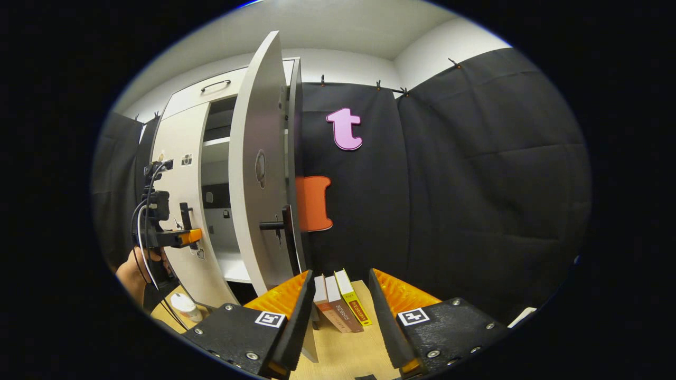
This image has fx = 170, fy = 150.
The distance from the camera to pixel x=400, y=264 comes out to 96.8 centimeters.
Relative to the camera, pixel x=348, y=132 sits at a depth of 92.8 centimeters.
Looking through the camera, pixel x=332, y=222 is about 92.9 centimeters away.
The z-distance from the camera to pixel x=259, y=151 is 19.5 centimeters.
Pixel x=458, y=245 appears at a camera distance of 64.9 centimeters.
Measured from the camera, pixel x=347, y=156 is 93.5 centimeters away.
